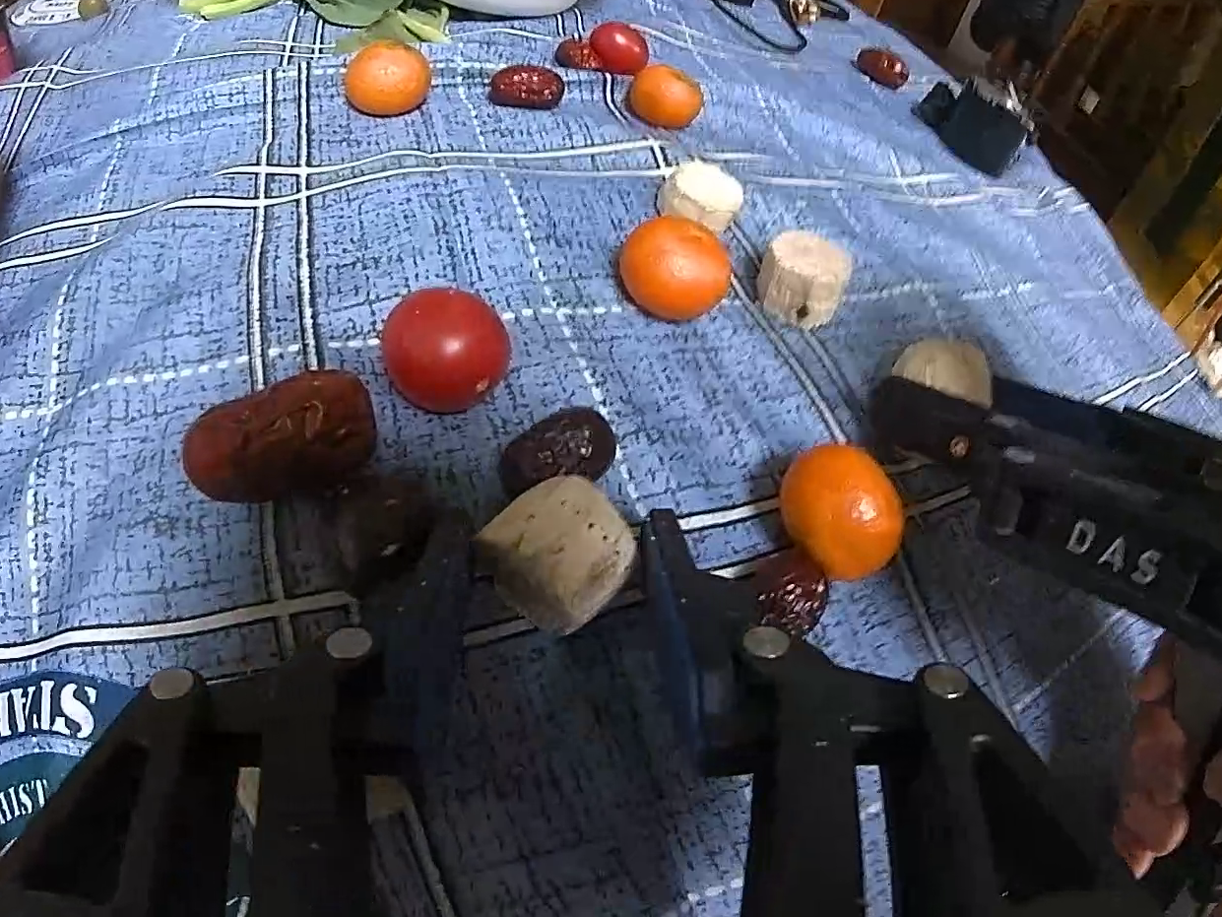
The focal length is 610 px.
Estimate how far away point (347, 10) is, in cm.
28.7
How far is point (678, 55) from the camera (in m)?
0.321
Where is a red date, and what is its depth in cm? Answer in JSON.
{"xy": [282, 435], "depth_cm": 11.7}
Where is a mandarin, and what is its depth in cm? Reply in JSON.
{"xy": [843, 511], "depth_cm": 12.3}
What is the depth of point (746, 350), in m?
0.182
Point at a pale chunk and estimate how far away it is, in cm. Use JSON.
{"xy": [557, 568], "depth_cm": 10.4}
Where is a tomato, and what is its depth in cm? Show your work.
Pixel: (446, 350)
Endpoints: (397, 303), (489, 394)
Span in pixels = sqrt((489 - 397)**2 + (394 - 303)**2) = 129 px
Actual span ~ 3.1 cm
Depth = focal length * actual span / span in pixels = 610 * 3.1 / 129 = 14.7 cm
